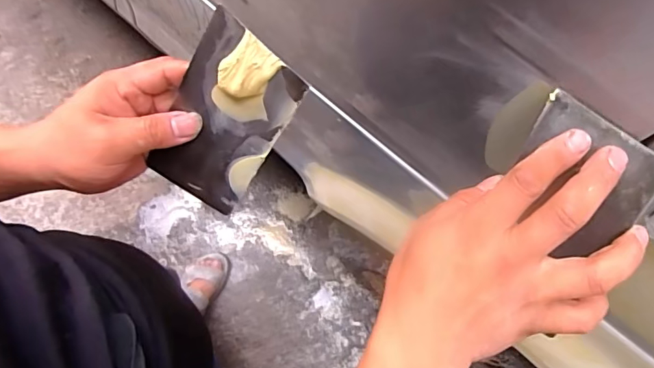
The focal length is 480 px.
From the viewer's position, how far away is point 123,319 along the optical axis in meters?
0.34

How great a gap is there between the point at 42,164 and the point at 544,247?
0.30 metres

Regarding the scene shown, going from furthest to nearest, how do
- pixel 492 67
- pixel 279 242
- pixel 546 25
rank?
pixel 279 242 → pixel 492 67 → pixel 546 25

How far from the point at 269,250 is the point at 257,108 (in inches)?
41.54

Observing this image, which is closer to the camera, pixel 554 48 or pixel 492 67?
pixel 554 48

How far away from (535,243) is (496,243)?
0.02 meters

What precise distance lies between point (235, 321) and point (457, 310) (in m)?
1.11

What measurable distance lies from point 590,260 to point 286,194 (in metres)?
1.17

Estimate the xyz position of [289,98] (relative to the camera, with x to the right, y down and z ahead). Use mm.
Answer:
(-24, -56, 310)

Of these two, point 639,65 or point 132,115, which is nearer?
point 639,65

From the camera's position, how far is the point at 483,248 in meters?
0.26

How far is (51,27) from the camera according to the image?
1.59 metres

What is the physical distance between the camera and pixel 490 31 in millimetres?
279

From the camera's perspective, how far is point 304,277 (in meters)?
1.31

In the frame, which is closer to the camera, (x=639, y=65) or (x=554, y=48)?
(x=639, y=65)

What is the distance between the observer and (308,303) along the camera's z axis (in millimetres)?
1289

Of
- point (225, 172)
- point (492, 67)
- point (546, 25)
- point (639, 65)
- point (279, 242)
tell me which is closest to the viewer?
point (639, 65)

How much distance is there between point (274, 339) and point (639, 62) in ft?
3.86

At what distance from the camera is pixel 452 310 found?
258mm

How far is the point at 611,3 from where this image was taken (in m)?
0.23

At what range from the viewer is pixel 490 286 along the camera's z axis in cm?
25.3

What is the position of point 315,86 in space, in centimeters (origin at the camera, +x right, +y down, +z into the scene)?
(-1.2, -10.6, 51.7)

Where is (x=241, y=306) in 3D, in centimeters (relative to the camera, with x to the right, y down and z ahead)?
(-22.8, 32.7, 129.5)
